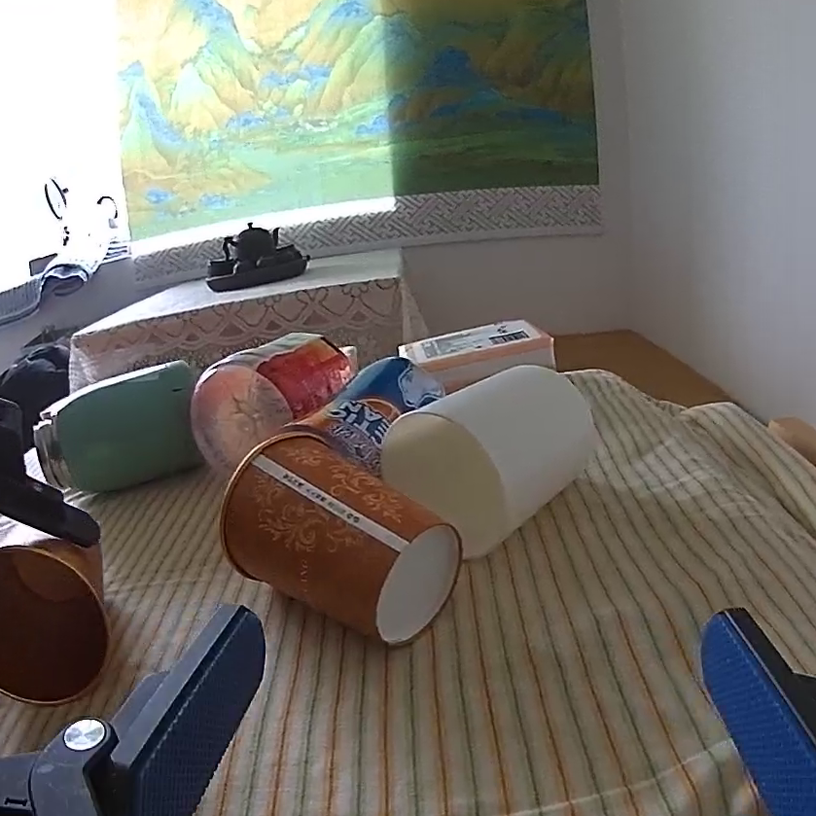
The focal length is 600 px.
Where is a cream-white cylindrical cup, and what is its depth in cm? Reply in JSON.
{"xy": [485, 453], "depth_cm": 25.3}
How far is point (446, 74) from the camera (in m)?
1.516
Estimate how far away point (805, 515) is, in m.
0.313
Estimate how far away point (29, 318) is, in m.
1.577
